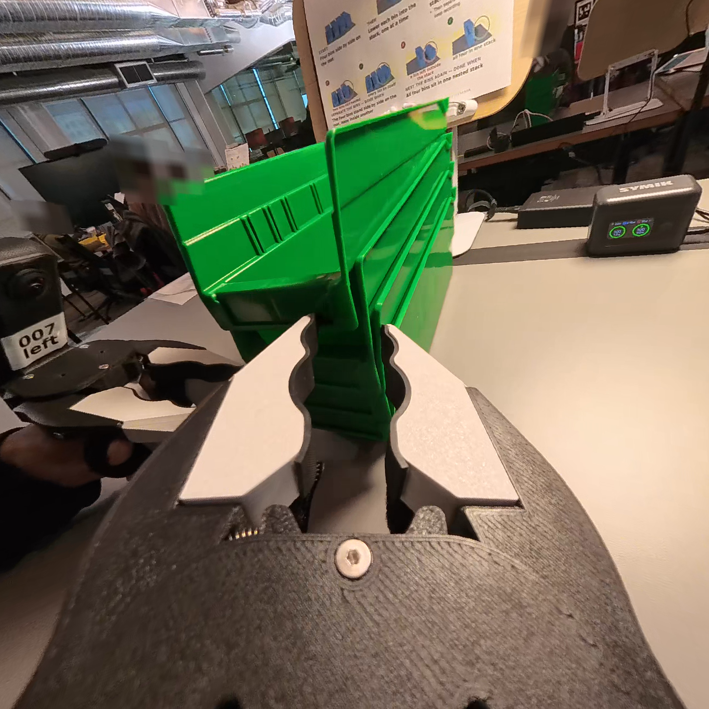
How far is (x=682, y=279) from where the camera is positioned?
27.0cm

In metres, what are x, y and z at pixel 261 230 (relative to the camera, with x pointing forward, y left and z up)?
(0.209, 0.065, 0.087)

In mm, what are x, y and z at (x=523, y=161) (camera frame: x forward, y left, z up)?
(1336, -761, 865)

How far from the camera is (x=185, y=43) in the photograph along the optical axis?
4.918 meters

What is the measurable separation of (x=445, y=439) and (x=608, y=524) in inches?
6.07

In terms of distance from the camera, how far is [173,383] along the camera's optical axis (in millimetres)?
236

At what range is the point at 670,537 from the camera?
14.8cm

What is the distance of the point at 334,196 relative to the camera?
0.122 m

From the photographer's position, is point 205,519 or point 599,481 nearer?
point 205,519

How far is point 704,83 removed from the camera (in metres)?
0.941

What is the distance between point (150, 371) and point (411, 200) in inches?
9.09

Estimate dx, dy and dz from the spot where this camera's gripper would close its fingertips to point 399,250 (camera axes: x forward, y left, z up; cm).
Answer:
(3.7, -3.0, 5.1)

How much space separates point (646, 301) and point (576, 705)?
0.337 metres

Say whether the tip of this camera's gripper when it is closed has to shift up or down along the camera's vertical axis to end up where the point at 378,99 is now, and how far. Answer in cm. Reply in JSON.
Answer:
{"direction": "up", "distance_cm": 37.5}

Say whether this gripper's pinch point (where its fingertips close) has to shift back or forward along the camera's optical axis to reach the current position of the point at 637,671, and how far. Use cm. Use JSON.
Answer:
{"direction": "back", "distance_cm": 11.0}

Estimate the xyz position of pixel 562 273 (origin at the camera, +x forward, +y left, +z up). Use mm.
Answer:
(330, -231, 90)

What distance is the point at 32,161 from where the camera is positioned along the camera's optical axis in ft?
16.334

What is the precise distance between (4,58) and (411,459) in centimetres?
642.7

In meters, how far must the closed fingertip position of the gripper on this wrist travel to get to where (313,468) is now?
0.131

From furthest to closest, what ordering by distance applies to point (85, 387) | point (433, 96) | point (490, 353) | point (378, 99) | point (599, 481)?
point (378, 99) → point (433, 96) → point (490, 353) → point (85, 387) → point (599, 481)

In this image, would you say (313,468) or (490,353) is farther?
(490,353)

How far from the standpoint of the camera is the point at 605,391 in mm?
214

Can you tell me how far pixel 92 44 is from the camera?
4048 mm

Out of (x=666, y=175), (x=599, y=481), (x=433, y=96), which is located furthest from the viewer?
(x=666, y=175)

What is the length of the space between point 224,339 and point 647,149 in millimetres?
1838

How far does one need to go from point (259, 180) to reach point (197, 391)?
0.548ft
